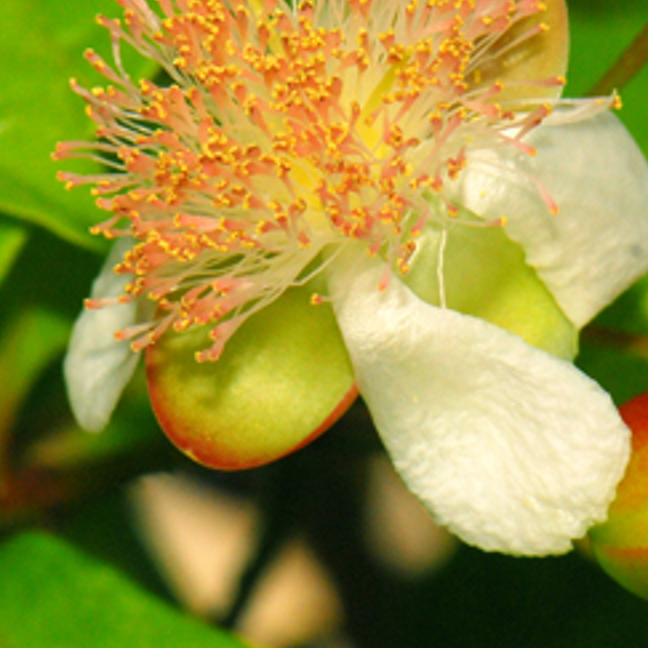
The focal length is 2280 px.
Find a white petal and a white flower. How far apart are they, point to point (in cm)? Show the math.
White petal: at (478, 417), depth ≈ 11.3 cm
White flower: at (366, 214), depth ≈ 11.7 cm
Difference across the image ≈ 1.2 cm
Depth difference = 11.7 - 11.3 = 0.4 cm
Straight-line distance = √(difference across the image² + depth difference²) = √(1.2² + 0.4²) = 1.3 cm
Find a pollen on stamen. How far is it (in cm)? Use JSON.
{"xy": [302, 100], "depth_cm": 11.8}
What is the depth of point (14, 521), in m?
0.132
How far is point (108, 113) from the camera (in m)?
0.120
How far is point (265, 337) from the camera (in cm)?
11.7
